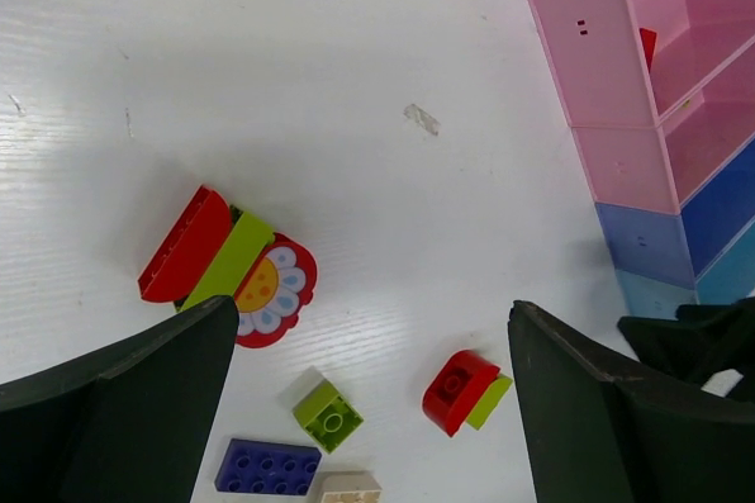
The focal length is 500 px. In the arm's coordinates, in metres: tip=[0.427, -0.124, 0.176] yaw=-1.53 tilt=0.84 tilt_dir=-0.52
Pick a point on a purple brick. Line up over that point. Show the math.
Purple brick: at (257, 468)
Where the gripper would land: (250, 243)
Gap right in the picture ≈ 0.005 m
Gap up in the picture ≈ -0.150 m
Picture right, in the arm's axes = (cos(yaw), sin(yaw)) = (cos(-1.53), sin(-1.53)) = (0.041, -0.999)
Picture up, in the arm's axes = (-sin(yaw), cos(yaw)) = (0.999, 0.041)
Move = gap right × picture right + gap up × picture up = 0.005 × (0.041, -0.999) + (-0.150) × (0.999, 0.041) = (-0.150, -0.011) m
New position = tip + move = (0.427, -0.124) + (-0.150, -0.011) = (0.277, -0.135) m
Length of the move = √((-0.150)² + (-0.011)²) = 0.150 m
Already lined up (within 0.02 m)? 0.150 ≥ 0.02, so no
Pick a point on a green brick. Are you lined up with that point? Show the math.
Green brick: at (326, 414)
Where the gripper would land: (250, 243)
Gap right in the picture ≈ 0.047 m
Gap up in the picture ≈ -0.119 m
Picture right, in the arm's axes = (cos(yaw), sin(yaw)) = (cos(-1.53), sin(-1.53)) = (0.041, -0.999)
Picture up, in the arm's axes = (-sin(yaw), cos(yaw)) = (0.999, 0.041)
Move = gap right × picture right + gap up × picture up = 0.047 × (0.041, -0.999) + (-0.119) × (0.999, 0.041) = (-0.117, -0.052) m
New position = tip + move = (0.427, -0.124) + (-0.117, -0.052) = (0.310, -0.176) m
Length of the move = √((-0.117)² + (-0.052)²) = 0.128 m
Lined up (within 0.02 m)? 0.128 ≥ 0.02, so no
